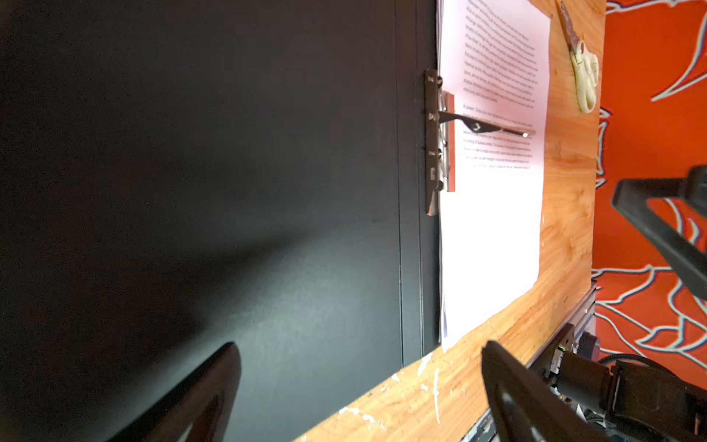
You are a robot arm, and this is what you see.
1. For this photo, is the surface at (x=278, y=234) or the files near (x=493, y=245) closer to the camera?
surface at (x=278, y=234)
